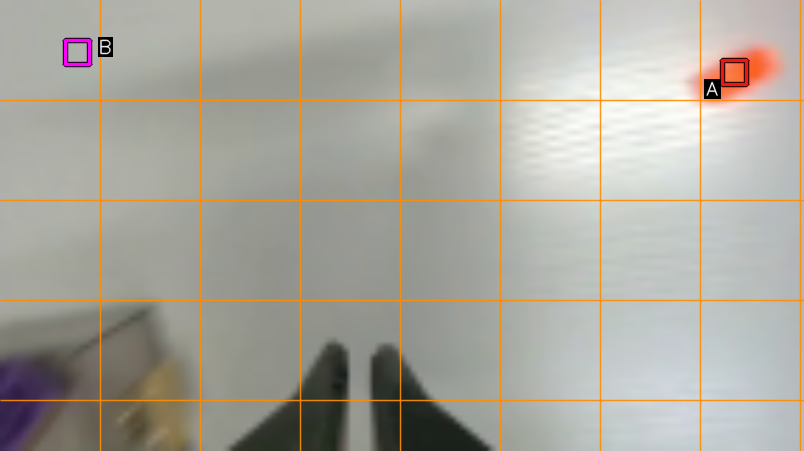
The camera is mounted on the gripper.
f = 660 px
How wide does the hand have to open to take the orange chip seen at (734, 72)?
1.6 centimetres.

